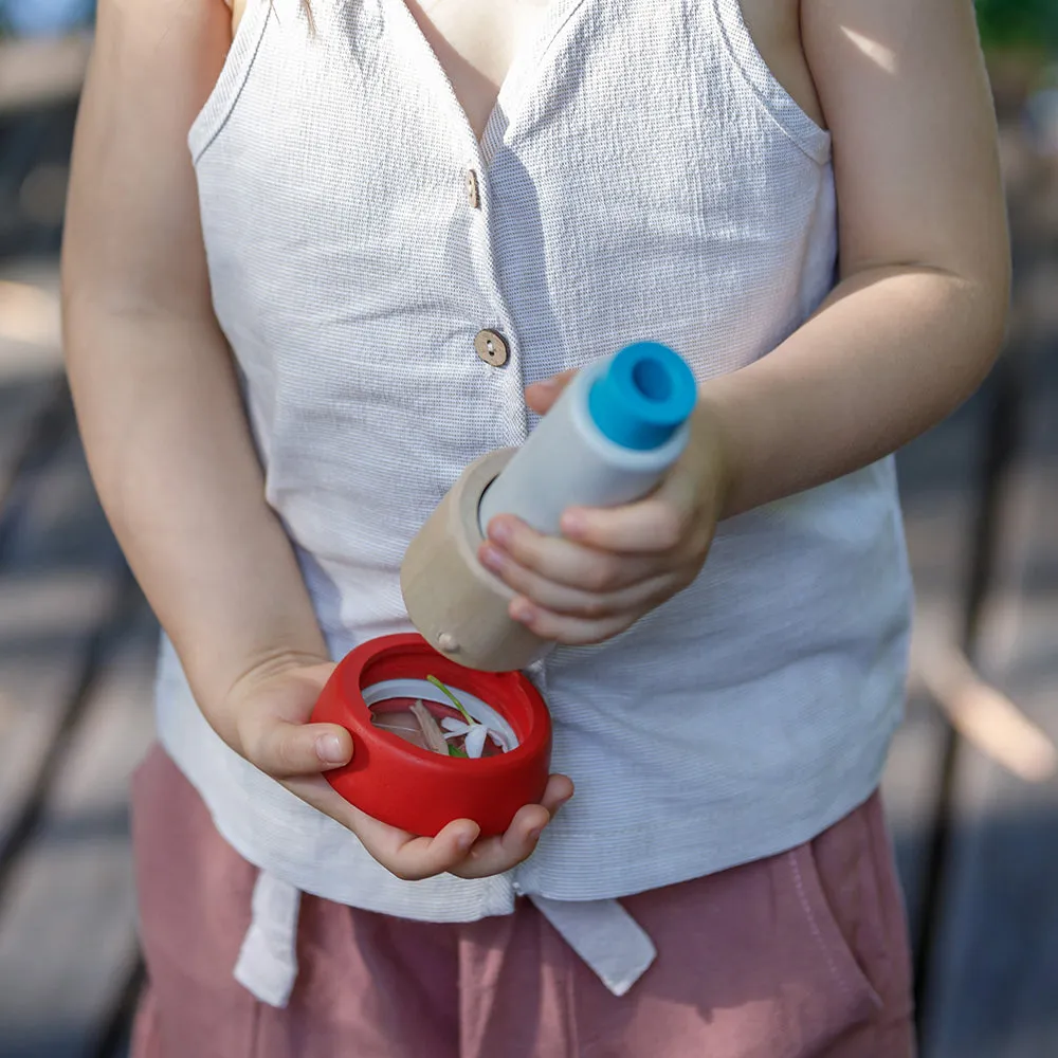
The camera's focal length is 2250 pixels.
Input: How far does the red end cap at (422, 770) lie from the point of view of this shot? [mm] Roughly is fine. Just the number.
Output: 581
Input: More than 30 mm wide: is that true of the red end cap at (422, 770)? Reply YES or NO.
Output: YES
